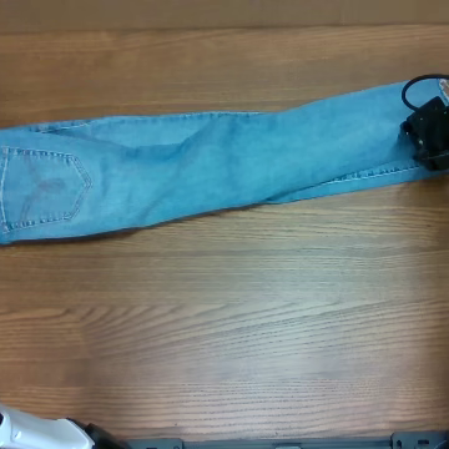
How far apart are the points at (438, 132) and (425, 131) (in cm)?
3.4
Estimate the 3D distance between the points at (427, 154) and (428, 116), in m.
0.06
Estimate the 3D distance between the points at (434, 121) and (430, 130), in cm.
1.4
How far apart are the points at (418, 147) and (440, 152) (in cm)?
3.5
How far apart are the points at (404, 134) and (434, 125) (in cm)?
6.0
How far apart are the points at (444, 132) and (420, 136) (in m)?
0.05
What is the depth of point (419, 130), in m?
0.89
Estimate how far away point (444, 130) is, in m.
0.84
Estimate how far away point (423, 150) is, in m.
0.90
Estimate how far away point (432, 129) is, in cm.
86.7
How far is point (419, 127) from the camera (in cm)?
88.6
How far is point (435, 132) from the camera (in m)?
0.86
